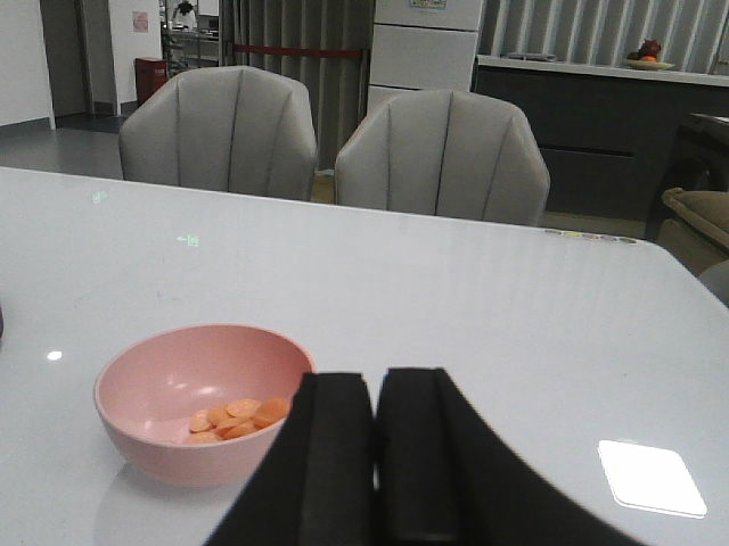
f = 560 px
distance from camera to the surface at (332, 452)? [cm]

9.1 centimeters

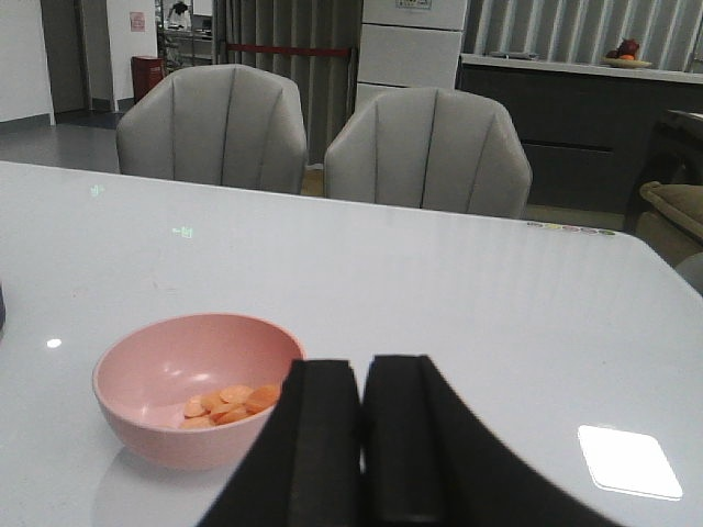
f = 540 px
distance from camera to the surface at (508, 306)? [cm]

59.8 centimeters

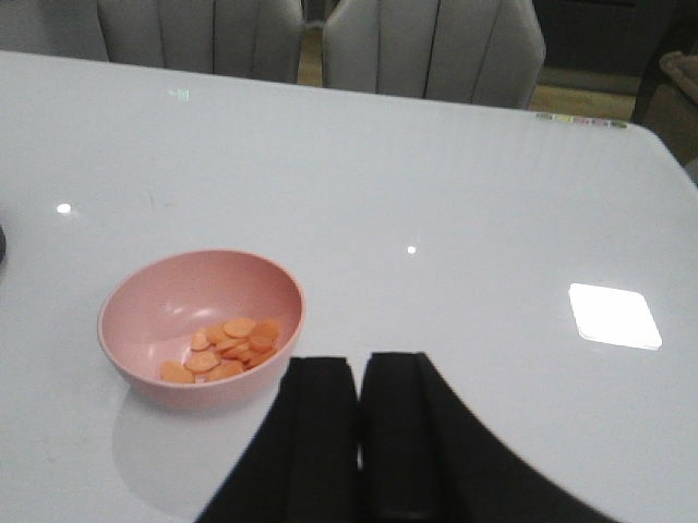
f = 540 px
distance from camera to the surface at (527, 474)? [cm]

7.6 centimeters

